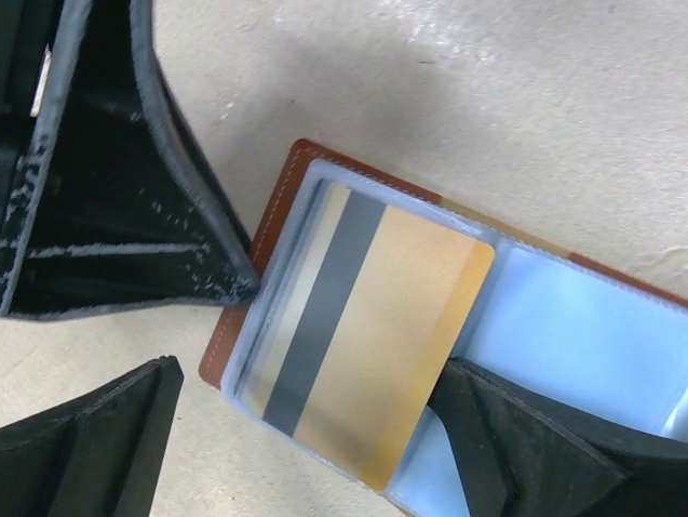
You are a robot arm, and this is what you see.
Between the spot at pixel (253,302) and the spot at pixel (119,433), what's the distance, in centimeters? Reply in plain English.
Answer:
The segment joining the spot at pixel (253,302) and the spot at pixel (119,433) has a length of 7.9 cm.
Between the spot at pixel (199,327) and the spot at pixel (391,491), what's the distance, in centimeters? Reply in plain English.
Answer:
The segment joining the spot at pixel (199,327) and the spot at pixel (391,491) has a length of 9.9 cm.
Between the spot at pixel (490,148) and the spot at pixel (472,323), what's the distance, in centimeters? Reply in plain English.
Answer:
The segment joining the spot at pixel (490,148) and the spot at pixel (472,323) has a length of 5.9 cm.
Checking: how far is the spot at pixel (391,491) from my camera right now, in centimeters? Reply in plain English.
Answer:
From where the picture was taken, the spot at pixel (391,491) is about 15.4 cm away.
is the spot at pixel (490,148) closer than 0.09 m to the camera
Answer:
No
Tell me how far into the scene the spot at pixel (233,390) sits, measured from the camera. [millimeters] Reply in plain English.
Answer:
From where the picture was taken, the spot at pixel (233,390) is about 169 mm away.
